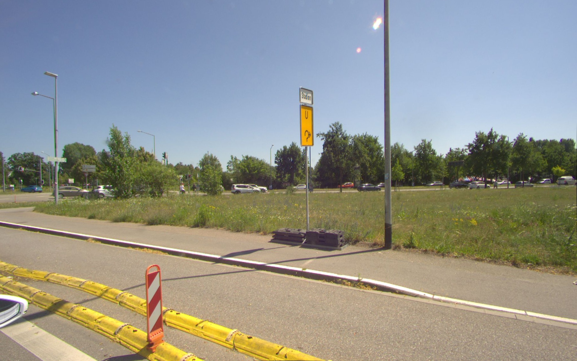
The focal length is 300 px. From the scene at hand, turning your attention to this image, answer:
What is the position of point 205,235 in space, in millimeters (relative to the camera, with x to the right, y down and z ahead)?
(-2356, 1354, 8369)

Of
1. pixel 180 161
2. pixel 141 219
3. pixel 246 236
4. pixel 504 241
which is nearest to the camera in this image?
pixel 504 241

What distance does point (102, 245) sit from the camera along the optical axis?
25.7 feet

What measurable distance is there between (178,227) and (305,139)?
5.57 m

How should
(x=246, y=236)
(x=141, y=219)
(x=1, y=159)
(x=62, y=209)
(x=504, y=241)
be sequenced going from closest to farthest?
1. (x=504, y=241)
2. (x=246, y=236)
3. (x=141, y=219)
4. (x=62, y=209)
5. (x=1, y=159)

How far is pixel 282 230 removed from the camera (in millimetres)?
7281

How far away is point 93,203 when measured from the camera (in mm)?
18988

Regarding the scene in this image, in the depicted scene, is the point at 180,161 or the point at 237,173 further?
the point at 237,173

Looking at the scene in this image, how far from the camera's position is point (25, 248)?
7.52 meters

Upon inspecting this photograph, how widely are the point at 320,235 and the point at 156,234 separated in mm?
5153

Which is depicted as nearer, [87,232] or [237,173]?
[87,232]

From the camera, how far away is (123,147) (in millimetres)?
24575

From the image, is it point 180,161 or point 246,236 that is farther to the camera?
point 180,161

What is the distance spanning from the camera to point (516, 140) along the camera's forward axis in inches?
2294

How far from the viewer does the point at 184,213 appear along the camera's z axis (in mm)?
10770

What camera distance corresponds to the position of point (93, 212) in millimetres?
13200

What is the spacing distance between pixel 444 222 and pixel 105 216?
43.8 feet

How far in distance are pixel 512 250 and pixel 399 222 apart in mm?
3502

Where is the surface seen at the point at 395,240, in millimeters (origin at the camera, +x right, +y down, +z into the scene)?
(2486, 1228, 6885)

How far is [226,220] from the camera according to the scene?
968 centimetres

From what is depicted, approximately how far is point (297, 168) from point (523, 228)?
6376 cm

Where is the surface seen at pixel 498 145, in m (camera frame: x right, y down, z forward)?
(36.53, -6.78, 51.35)

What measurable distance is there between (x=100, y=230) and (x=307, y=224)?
22.2 ft
